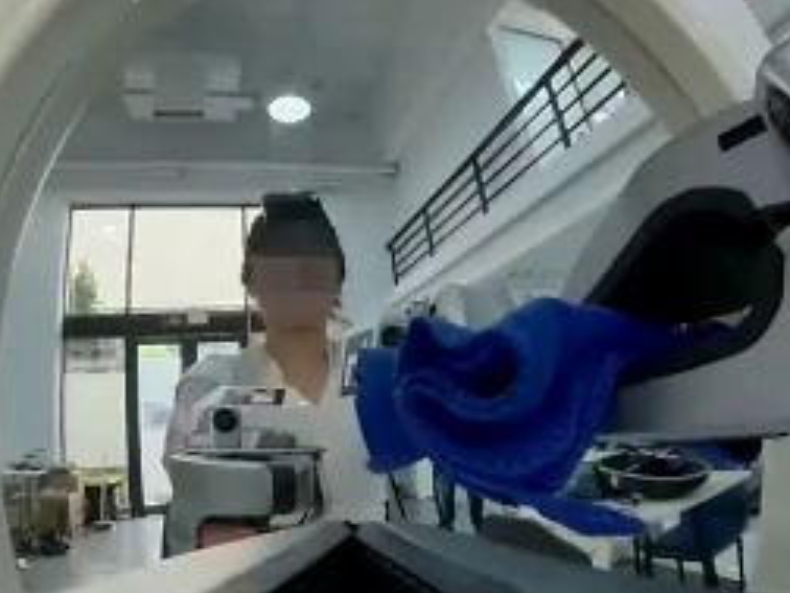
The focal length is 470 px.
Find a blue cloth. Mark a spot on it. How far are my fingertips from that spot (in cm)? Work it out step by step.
Where the fingertips would meet: pixel (378, 509), depth ≈ 11.0 cm
Blue cloth: pixel (506, 406), depth ≈ 12.0 cm
Forward = object depth - fingertip depth = 12.0 - 11.0 = 1.0 cm
Right of the fingertips ≈ 3.5 cm
Down from the fingertips ≈ -2.3 cm
Total distance = sqrt(forward^2 + right^2 + down^2) = sqrt(1.0^2 + 3.5^2 + (-2.3)^2) = 4.3 cm
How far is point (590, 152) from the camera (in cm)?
295.4
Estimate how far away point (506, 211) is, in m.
4.102
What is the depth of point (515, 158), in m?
4.298
